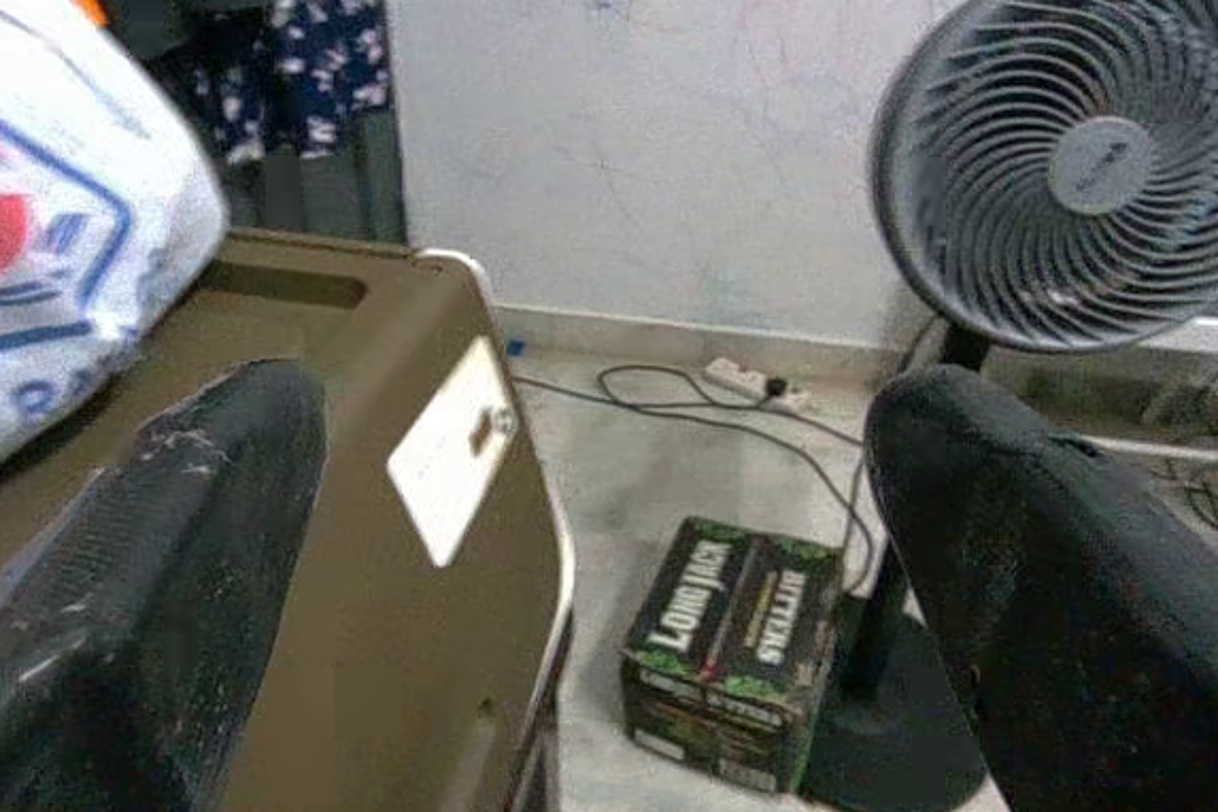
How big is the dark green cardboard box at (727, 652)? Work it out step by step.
True span ≈ 25.3 cm
Endpoints: (699, 767), (757, 532)
Span in the image = √((757 - 699)² + (767 - 532)²) = 242 px
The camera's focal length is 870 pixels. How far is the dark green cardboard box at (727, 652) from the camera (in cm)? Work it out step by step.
Depth = focal length × true span / span in the image = 870 × 25.3 / 242 = 91.0 cm
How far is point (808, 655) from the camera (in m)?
0.846
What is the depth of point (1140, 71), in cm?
52.4
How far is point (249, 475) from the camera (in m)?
0.076
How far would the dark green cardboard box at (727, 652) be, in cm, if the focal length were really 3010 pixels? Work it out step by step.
Depth = focal length × true span / span in the image = 3010 × 25.3 / 242 = 314.7 cm
